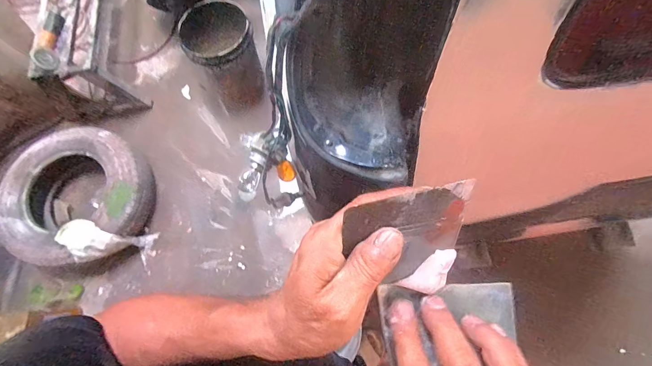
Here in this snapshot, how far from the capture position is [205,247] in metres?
1.447

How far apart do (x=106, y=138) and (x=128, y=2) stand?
1.256 meters

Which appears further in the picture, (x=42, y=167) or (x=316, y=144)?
(x=42, y=167)

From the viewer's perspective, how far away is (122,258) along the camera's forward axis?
138.8 cm

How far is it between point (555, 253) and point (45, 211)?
2.108 m

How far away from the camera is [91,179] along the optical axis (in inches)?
62.20

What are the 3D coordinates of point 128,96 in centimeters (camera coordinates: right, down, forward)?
(-105.2, -46.2, 168.4)

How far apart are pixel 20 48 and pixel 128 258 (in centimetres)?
176.4

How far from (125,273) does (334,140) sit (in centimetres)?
147.0

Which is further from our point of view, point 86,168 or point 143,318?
point 86,168

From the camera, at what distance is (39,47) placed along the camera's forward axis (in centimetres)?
143.6

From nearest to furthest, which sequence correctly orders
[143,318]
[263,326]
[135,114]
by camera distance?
1. [263,326]
2. [143,318]
3. [135,114]

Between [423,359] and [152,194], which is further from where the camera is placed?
[152,194]

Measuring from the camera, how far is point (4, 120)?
1.548 metres

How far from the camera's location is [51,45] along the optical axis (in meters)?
1.443

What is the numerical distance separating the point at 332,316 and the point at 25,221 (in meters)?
1.729

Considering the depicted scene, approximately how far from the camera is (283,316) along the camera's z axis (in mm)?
216

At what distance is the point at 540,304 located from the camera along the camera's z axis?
97.3 cm

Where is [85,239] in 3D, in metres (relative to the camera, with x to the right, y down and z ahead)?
(-0.960, 0.226, 1.263)

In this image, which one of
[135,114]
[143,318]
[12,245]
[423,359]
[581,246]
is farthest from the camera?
[135,114]

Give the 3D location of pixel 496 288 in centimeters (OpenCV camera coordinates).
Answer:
(14.2, 8.8, 26.6)

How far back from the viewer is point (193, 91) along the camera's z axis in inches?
69.37

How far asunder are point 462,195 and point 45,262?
158.0 cm
